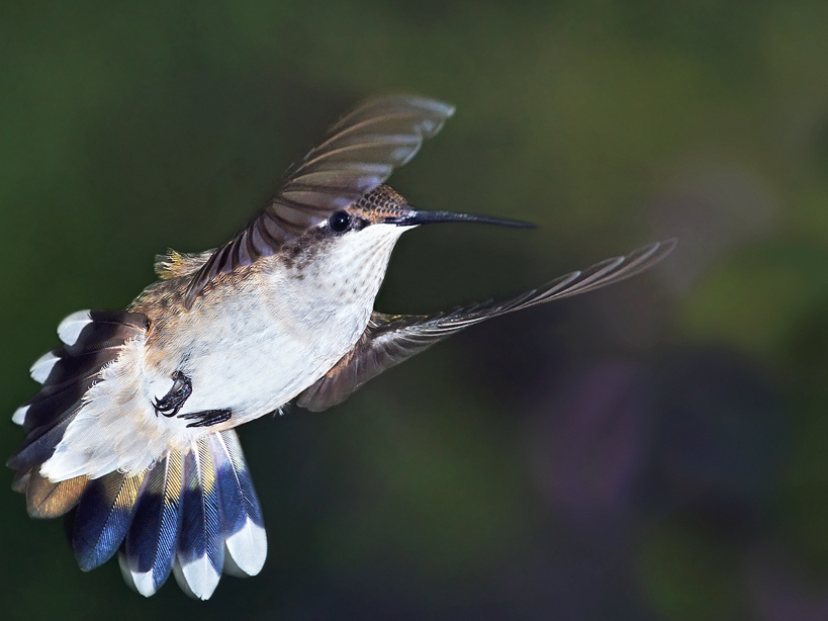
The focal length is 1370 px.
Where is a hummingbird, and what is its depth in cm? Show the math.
Position in the image: (240, 358)
Opposite edges: (32, 515), (452, 110)
Apparent size = sqrt((452 - 32)**2 + (515 - 110)**2) = 583 px
Physical size ~ 7.8 cm
Depth = focal length * physical size / apparent size = 1370 * 7.8 / 583 = 18.3 cm
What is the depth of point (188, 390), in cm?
18.0
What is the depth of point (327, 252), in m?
0.167
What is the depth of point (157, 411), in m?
0.185
